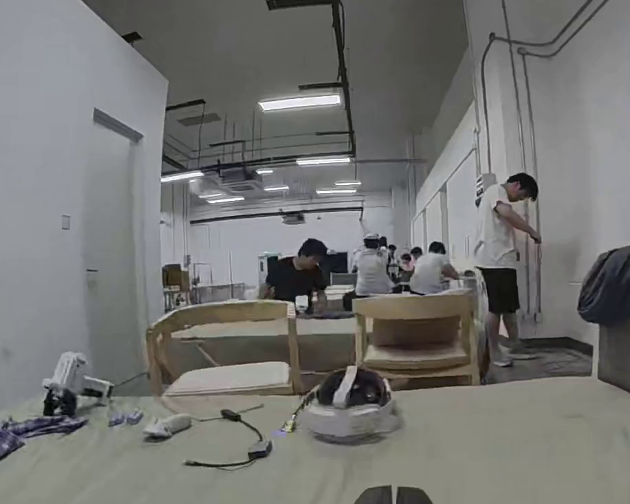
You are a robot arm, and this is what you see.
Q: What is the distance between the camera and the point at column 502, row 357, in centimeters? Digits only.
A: 315.4
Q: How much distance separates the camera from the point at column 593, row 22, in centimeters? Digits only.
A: 258.3
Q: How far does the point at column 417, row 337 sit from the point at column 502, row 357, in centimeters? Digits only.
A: 193.3
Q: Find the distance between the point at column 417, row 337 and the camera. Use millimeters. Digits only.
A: 1747
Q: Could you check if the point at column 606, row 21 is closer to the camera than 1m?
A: No.
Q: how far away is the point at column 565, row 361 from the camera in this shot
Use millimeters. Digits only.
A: 2852
